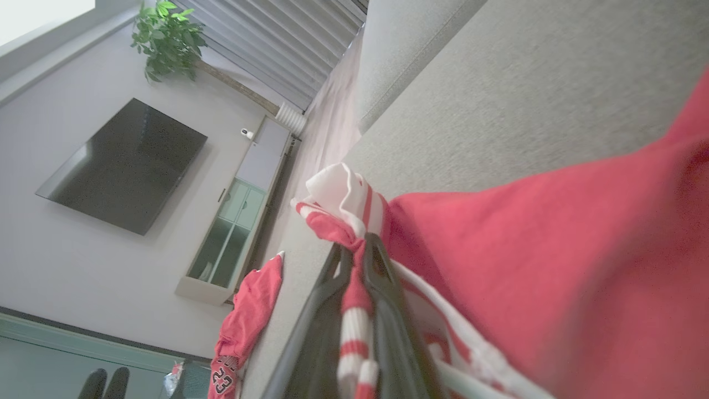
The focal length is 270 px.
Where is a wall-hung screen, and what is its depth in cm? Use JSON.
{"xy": [122, 167], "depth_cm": 220.1}
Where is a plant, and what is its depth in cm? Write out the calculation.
Pixel: (167, 39)
Endpoints: (131, 43), (203, 38)
Size in pixels = √((203 − 131)² + (43 − 38)²) = 72 px
True size ≈ 73.9 cm
Depth = focal length × true size / size in pixels = 270 × 73.9 / 72 = 277.1 cm
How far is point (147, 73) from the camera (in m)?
2.78
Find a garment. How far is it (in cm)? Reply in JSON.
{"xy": [526, 266], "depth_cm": 10.6}
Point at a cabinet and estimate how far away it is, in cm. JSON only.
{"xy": [233, 222], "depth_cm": 228.9}
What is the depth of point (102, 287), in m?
1.86
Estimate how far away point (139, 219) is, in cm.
211.6
